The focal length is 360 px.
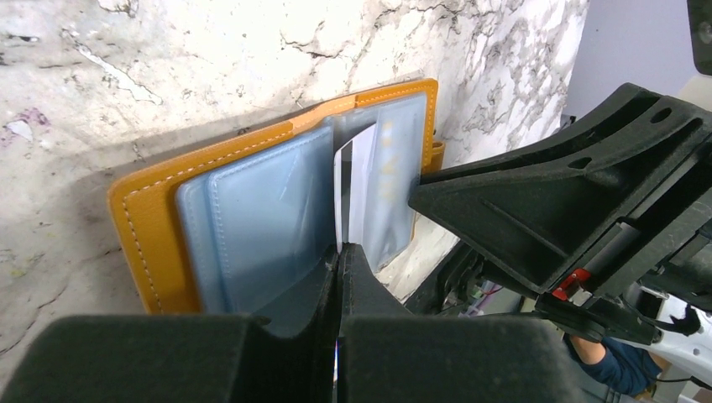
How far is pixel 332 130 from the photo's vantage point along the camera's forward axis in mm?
139

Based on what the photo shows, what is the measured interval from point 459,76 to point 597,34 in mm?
383

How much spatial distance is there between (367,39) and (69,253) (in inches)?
4.94

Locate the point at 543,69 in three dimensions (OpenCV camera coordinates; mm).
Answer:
(190, -141, 372)

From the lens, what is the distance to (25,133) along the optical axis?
0.076 metres

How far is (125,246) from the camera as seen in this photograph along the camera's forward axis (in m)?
0.089

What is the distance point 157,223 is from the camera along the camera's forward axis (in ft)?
0.303

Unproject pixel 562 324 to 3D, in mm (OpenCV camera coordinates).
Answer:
(176, 102, 313)

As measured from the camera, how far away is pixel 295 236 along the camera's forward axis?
13.6 centimetres

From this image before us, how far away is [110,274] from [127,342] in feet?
0.270

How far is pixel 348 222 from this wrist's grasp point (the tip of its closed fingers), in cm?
1.4

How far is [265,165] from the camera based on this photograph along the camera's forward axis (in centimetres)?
11.4

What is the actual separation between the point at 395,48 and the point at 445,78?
0.057 metres

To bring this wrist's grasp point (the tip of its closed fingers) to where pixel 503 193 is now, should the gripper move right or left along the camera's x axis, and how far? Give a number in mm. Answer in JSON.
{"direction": "right", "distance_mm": 77}

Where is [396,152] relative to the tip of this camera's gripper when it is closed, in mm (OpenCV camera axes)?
(25, -45, 29)

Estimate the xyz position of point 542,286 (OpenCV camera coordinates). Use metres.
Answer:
(0.092, 0.040, 0.181)

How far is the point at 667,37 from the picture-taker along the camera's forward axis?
1.434 feet

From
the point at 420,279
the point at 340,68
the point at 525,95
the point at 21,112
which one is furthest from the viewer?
the point at 525,95

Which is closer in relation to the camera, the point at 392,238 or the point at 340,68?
the point at 340,68

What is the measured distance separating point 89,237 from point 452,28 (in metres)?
0.194

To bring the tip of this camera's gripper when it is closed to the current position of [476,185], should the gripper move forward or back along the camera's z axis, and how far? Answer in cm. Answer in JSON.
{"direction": "forward", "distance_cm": 3.0}

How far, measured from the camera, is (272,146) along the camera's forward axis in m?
0.118

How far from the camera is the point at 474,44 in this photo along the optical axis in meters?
0.228

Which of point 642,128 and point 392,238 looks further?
point 392,238

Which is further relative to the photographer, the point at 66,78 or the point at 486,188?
the point at 486,188

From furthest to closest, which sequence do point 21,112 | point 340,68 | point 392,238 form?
point 392,238 → point 340,68 → point 21,112

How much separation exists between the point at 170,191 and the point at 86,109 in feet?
0.083
